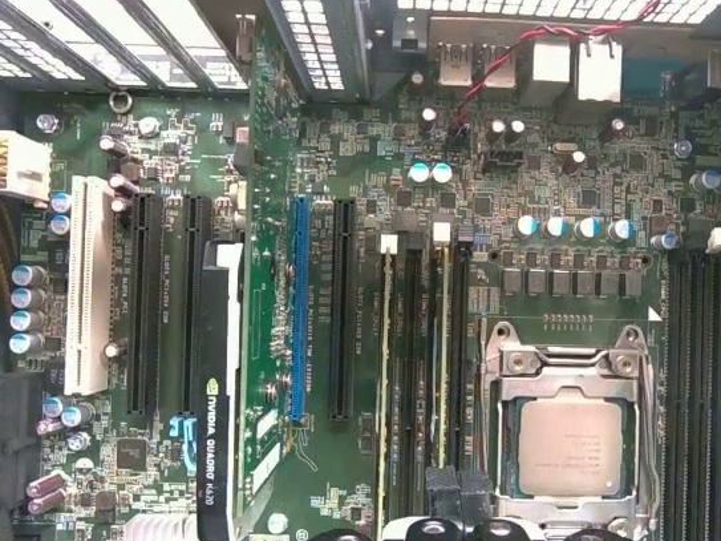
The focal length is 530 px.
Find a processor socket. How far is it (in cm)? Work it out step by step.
Location: (571, 430)
Endpoints: (518, 444), (622, 444)
Size in the image = 622 - 518 = 104 px
True size ≈ 4.4 cm
Depth = focal length * true size / size in the image = 530 * 4.4 / 104 = 22.4 cm
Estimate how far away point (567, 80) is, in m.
0.199
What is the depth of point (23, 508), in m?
0.210
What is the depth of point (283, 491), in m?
0.220
